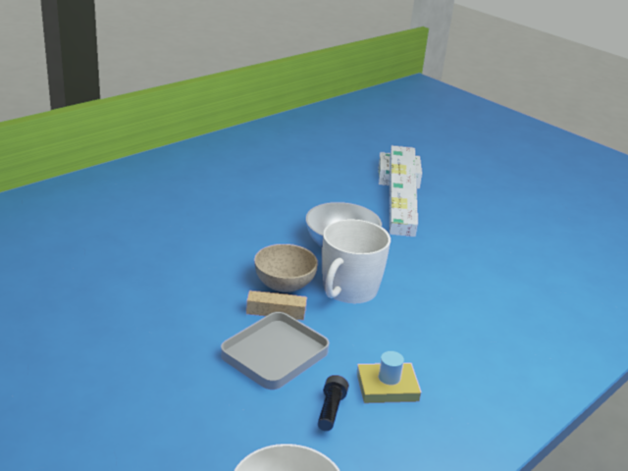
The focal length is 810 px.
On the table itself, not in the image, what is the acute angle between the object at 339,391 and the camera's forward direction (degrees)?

10

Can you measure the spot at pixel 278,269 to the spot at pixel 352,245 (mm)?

121

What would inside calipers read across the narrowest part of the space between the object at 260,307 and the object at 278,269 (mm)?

19

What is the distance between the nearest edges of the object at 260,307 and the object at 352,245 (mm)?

28

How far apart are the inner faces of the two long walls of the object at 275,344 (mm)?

98

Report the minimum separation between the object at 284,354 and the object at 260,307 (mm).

7

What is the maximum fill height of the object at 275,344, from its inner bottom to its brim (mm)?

14

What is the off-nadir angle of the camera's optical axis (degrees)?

59

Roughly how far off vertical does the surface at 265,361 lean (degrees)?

90

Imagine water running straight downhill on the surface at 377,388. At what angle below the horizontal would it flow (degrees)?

1

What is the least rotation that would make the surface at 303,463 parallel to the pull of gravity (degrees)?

19

